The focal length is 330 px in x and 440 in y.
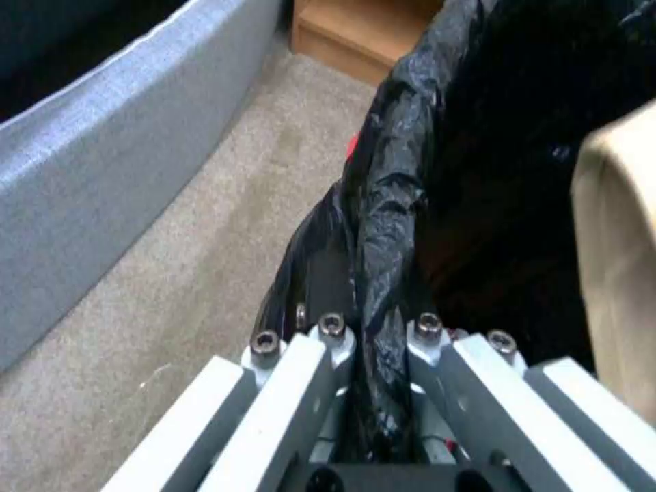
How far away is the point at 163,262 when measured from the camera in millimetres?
475

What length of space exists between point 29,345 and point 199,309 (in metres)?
0.187

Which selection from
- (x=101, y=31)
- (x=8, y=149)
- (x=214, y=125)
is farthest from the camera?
(x=214, y=125)

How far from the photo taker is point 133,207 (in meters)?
0.441

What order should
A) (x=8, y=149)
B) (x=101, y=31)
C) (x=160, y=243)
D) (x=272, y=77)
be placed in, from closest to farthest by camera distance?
(x=8, y=149), (x=101, y=31), (x=160, y=243), (x=272, y=77)

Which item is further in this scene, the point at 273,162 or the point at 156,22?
the point at 273,162

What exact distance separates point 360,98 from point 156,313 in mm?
524

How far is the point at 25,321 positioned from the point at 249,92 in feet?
1.520

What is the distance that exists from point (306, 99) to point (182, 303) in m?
0.410

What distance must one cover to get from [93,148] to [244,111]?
333 mm

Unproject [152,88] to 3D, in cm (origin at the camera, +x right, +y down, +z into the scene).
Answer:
(-20.5, -13.7, 38.6)

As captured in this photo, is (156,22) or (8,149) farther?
(156,22)

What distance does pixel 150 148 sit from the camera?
1.389 feet

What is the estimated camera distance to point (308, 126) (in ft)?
2.172

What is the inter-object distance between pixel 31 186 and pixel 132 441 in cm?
22.2

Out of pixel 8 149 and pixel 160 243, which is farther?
pixel 160 243

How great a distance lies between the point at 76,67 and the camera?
330 millimetres

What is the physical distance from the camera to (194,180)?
0.547 m

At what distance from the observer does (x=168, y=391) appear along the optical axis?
15.66 inches

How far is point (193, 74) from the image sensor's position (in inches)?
17.51

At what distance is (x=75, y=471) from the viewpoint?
0.347 metres

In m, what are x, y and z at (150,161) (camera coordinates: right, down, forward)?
(-0.232, -0.082, 0.433)

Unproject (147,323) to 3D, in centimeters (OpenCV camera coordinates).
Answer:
(-23.4, 7.7, 43.0)
